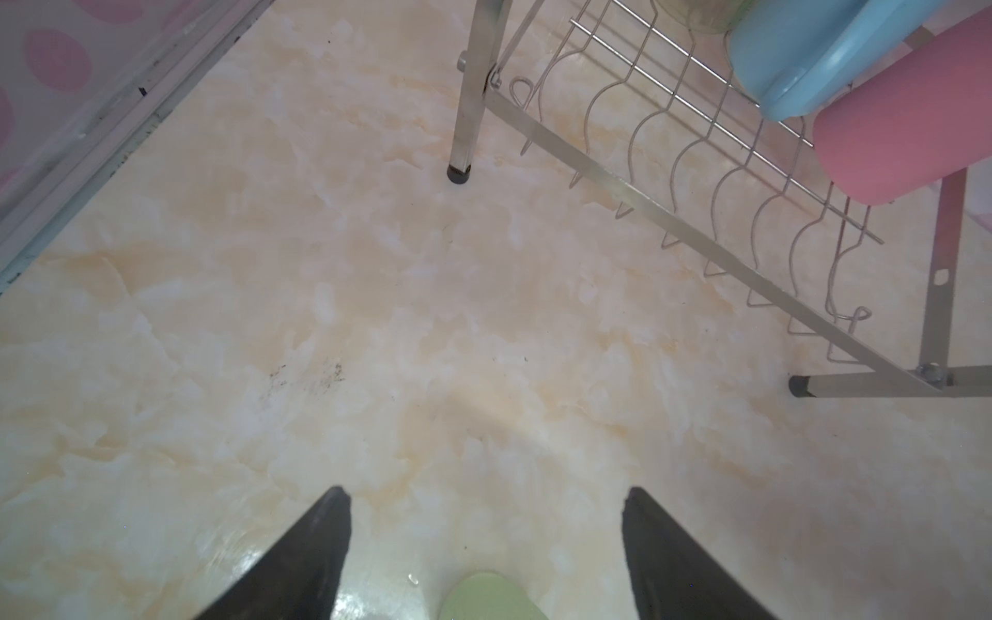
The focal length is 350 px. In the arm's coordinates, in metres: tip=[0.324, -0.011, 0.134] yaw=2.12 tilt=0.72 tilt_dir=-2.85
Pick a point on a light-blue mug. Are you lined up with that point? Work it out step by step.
Light-blue mug: pixel (804, 46)
Where the gripper would land if lowered vertically: (434, 445)
Error right in the picture ≈ 0.205 m
Error up in the picture ≈ 0.216 m
Picture right, in the arm's axes = (cos(yaw), sin(yaw)) = (cos(2.12), sin(2.12)) = (-0.522, 0.853)
Picture up, in the arm's axes = (-sin(yaw), cos(yaw)) = (-0.853, -0.522)
Move = error right × picture right + error up × picture up = 0.205 × (-0.522, 0.853) + 0.216 × (-0.853, -0.522) = (-0.291, 0.062) m
New position = tip + move = (0.324, -0.011) + (-0.291, 0.062) = (0.033, 0.051) m
Length of the move = √((-0.291)² + 0.062²) = 0.298 m
Lined up (within 0.02 m)? 0.298 ≥ 0.02, so no
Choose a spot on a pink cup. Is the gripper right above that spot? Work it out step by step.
Pink cup: pixel (869, 125)
Where the gripper would land if lowered vertically: (434, 445)
Error right in the picture ≈ 0.266 m
Error up in the picture ≈ 0.184 m
Picture right, in the arm's axes = (cos(yaw), sin(yaw)) = (cos(2.12), sin(2.12)) = (-0.522, 0.853)
Picture up, in the arm's axes = (-sin(yaw), cos(yaw)) = (-0.853, -0.522)
Move = error right × picture right + error up × picture up = 0.266 × (-0.522, 0.853) + 0.184 × (-0.853, -0.522) = (-0.296, 0.131) m
New position = tip + move = (0.324, -0.011) + (-0.296, 0.131) = (0.028, 0.120) m
Length of the move = √((-0.296)² + 0.131²) = 0.324 m
Lined up (within 0.02 m)? 0.324 ≥ 0.02, so no
